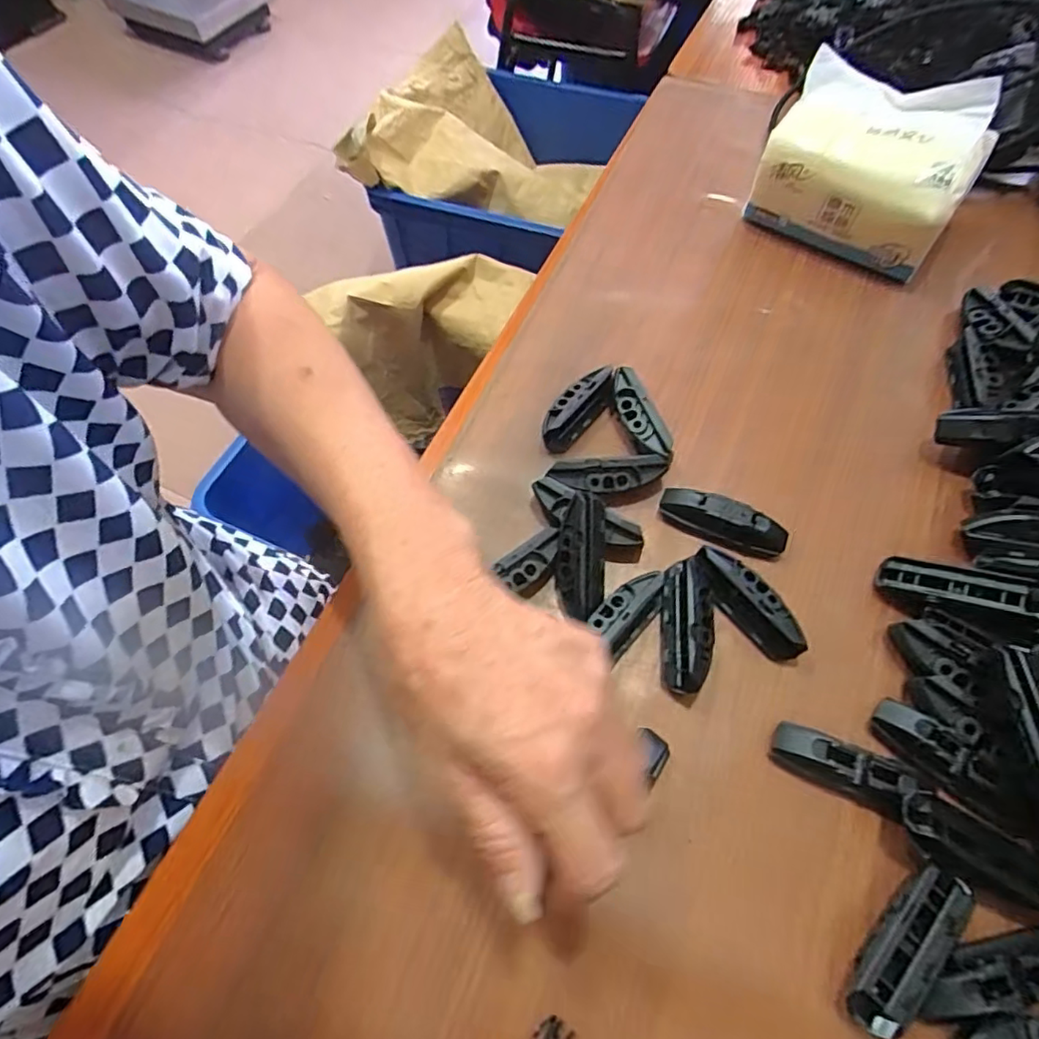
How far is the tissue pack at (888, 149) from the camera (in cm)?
43.0
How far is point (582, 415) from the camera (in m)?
0.368
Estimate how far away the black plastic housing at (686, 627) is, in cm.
31.0
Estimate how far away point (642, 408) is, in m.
0.364
